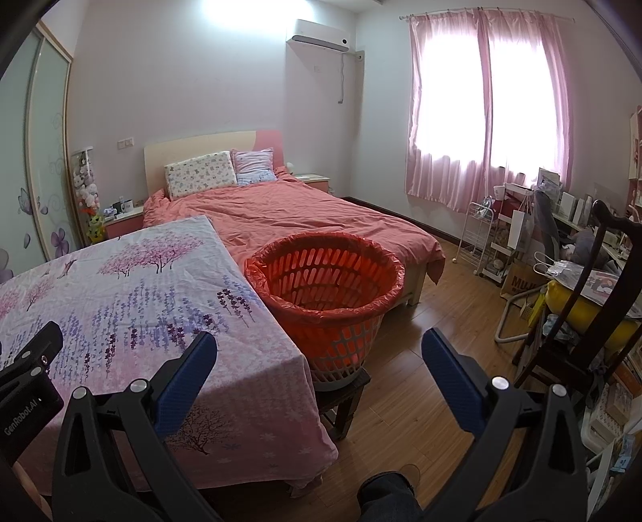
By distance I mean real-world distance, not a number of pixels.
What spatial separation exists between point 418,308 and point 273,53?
2.869 meters

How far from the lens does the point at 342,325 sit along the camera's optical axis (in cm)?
32.0

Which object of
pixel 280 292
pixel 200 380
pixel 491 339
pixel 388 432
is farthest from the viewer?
pixel 491 339

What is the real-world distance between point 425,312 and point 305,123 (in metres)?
2.426

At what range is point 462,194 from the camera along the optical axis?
2005mm

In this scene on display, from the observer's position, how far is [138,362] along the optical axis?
8.09 inches

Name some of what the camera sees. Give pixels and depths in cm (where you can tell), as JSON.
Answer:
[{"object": "dark chair", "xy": [607, 300]}, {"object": "orange cover", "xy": [301, 216], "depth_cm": 143.6}, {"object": "wire rack", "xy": [480, 236]}, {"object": "red bag", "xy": [325, 280], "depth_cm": 58.0}]

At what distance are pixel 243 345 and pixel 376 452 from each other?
29.89 inches

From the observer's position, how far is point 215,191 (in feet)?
6.478

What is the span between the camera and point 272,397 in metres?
0.235

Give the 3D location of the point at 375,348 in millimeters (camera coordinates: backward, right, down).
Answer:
(-1123, 265, 418)

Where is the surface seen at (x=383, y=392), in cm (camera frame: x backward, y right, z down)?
(-90.1, 26.0, 53.9)

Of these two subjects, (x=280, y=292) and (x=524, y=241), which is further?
(x=524, y=241)

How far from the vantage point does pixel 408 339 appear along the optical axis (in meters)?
1.172

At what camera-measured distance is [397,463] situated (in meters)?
0.610

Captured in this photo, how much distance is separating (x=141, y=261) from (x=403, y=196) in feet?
9.089

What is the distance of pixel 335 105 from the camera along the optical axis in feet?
8.845

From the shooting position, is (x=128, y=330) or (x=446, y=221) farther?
(x=446, y=221)
